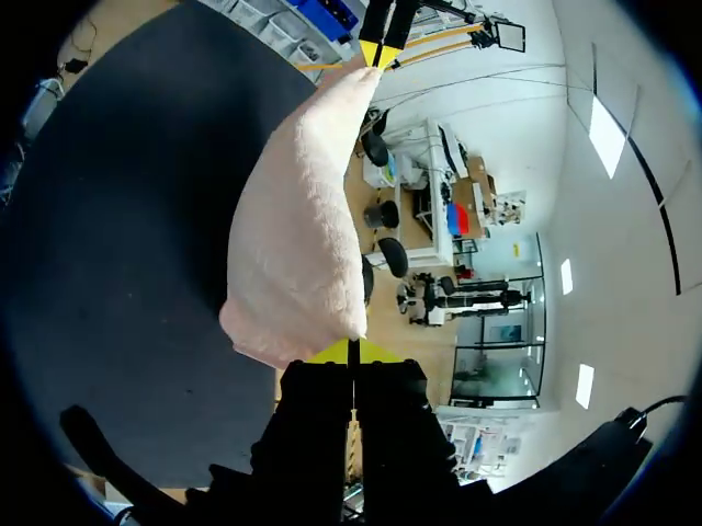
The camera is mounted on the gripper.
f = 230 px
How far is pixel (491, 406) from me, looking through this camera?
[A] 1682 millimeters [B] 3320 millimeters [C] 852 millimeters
[B]
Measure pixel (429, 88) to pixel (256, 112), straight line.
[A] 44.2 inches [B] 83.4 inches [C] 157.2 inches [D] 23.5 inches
[B]
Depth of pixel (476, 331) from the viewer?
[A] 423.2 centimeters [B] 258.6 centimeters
[A]
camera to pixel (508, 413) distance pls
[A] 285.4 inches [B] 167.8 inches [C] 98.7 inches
[C]
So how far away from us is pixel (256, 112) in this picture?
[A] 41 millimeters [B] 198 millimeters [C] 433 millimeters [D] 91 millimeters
[C]
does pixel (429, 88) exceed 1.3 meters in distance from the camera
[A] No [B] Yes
[B]
